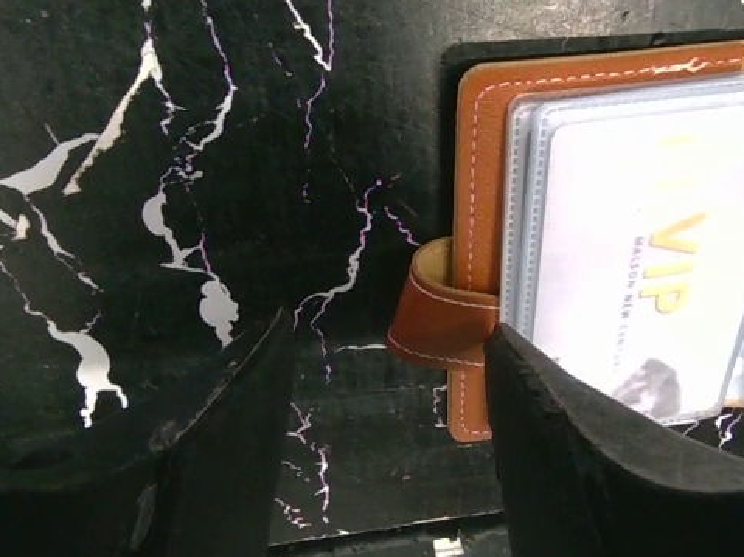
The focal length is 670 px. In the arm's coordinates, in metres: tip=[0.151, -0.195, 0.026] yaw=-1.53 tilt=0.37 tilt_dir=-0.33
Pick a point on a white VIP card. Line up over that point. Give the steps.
White VIP card: pixel (651, 205)
Where the gripper would land: (378, 301)
Offset right in the image ≈ 0.055 m
Offset up in the image ≈ 0.029 m
Image right, in the arm's axes = (cos(yaw), sin(yaw)) = (cos(-1.53), sin(-1.53)) = (0.041, -0.999)
Image up, in the arm's axes = (-sin(yaw), cos(yaw)) = (0.999, 0.041)
Move = offset right * image right + offset up * image up = 0.055 * (0.041, -0.999) + 0.029 * (0.999, 0.041) = (0.031, -0.054) m
Goal = tip + move = (0.151, -0.195) + (0.031, -0.054) = (0.182, -0.249) m
Length of the move = sqrt(0.031^2 + (-0.054)^2) = 0.062 m
Lined up before the move (within 0.02 m)? 0.062 >= 0.02, so no
